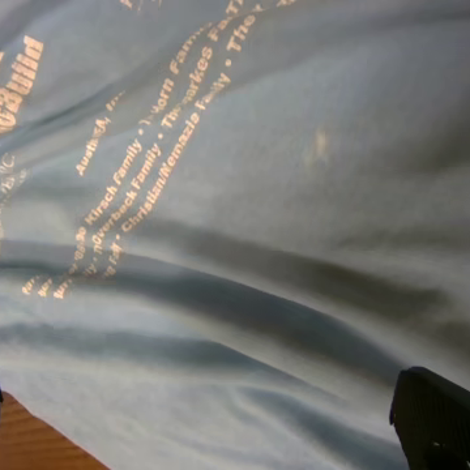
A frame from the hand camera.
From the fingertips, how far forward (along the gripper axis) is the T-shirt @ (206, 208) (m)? 0.092
